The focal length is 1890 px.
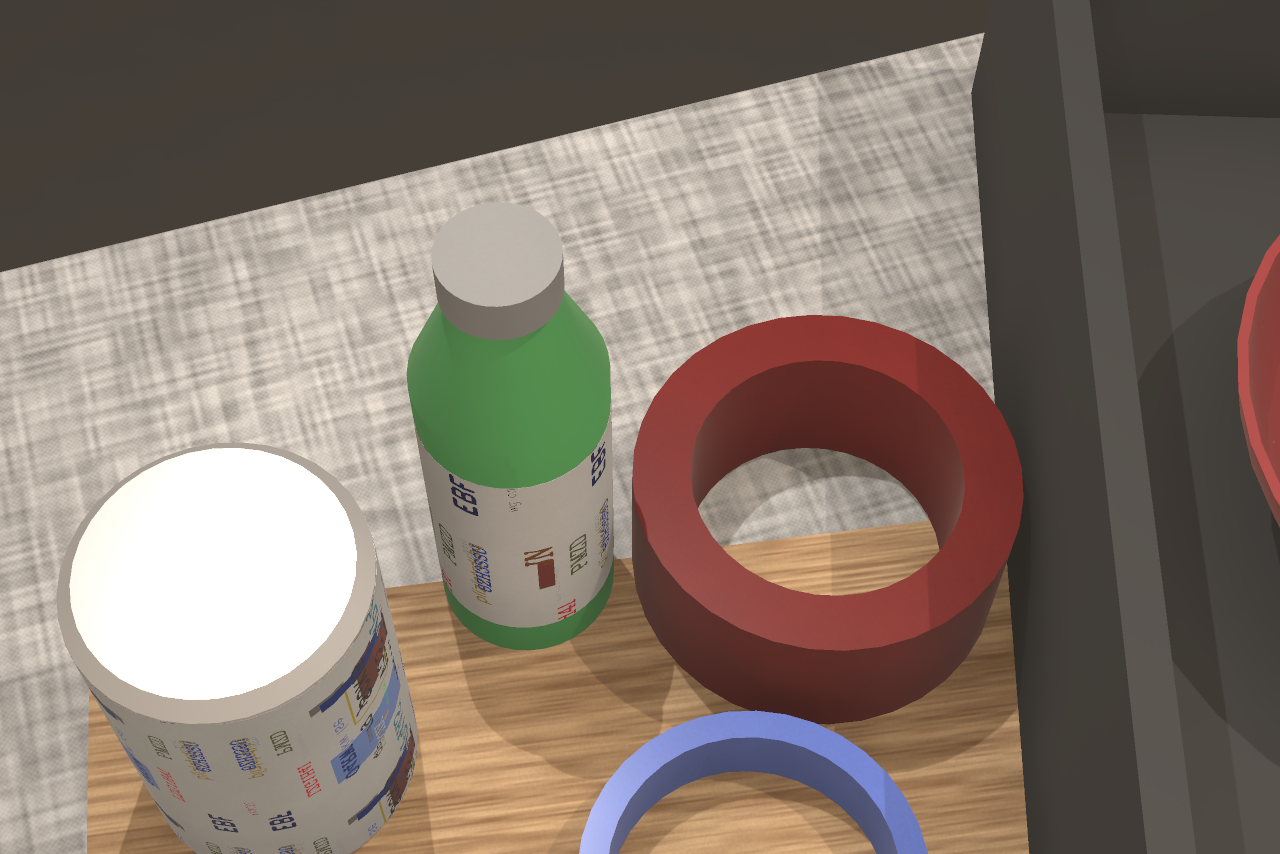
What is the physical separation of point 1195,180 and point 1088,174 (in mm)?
167

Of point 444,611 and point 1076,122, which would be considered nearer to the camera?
point 1076,122

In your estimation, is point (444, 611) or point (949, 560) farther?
point (444, 611)

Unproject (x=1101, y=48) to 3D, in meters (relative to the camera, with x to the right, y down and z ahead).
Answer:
(0.154, -0.126, 0.629)

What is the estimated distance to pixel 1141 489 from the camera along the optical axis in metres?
0.44

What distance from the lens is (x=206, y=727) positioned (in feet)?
1.39

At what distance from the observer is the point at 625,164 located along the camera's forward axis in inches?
25.56

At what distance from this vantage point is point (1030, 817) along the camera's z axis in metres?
0.52

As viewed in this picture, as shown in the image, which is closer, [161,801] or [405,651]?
[161,801]

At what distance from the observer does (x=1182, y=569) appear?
56.0 centimetres

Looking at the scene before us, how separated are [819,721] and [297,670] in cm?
17.1

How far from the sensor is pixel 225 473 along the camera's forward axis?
17.78 inches

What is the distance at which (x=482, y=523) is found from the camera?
48.7 centimetres

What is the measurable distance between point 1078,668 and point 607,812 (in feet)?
0.42

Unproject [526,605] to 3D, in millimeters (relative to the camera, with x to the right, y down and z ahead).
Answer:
(-31, 49, 524)

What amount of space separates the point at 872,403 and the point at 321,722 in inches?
7.80

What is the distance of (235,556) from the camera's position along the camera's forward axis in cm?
44.0
